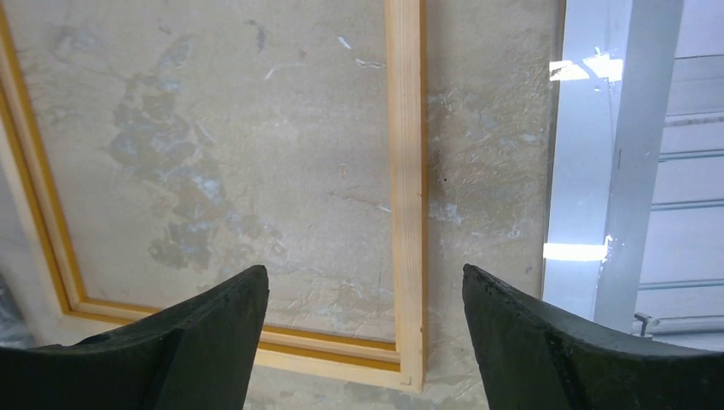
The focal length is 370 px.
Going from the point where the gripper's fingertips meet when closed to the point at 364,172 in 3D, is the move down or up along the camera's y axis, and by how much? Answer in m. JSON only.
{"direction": "up", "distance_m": 0.049}

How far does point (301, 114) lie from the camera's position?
0.23 meters

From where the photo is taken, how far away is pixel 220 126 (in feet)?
0.81

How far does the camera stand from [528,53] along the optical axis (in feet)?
0.60

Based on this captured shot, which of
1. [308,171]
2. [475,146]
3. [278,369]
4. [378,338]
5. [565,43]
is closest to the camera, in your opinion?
[565,43]

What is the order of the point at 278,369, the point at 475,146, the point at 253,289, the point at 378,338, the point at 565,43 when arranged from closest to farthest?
the point at 253,289 < the point at 565,43 < the point at 475,146 < the point at 378,338 < the point at 278,369

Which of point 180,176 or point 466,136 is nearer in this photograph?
point 466,136

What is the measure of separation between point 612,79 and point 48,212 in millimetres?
417

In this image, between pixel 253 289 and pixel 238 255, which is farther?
pixel 238 255

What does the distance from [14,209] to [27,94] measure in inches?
4.49

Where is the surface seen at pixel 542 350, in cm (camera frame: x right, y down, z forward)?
(3.8, 3.1, 8.0)

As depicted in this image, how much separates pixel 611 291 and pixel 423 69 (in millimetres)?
157

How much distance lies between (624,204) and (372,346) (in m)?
0.17

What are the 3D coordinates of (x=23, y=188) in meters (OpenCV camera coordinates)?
(-0.282, -0.018, 0.299)

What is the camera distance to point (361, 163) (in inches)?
8.83

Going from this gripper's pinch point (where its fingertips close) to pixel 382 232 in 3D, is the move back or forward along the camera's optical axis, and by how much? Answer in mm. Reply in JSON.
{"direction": "forward", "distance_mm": 85}

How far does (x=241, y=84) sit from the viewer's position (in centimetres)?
23.3

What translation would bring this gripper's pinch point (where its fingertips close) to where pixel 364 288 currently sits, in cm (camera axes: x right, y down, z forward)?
(-0.1, 2.6, 10.0)

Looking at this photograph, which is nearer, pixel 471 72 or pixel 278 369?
pixel 471 72

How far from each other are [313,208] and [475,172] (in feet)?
0.34

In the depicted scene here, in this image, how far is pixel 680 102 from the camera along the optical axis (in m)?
0.17

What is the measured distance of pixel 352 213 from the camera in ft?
0.77

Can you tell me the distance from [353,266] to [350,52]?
13.1 centimetres

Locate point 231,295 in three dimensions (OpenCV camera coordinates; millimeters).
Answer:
(-40, 25, 108)

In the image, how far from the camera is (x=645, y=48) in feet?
0.55

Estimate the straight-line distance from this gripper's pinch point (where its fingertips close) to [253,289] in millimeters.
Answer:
43

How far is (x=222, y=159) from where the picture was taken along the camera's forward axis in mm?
253
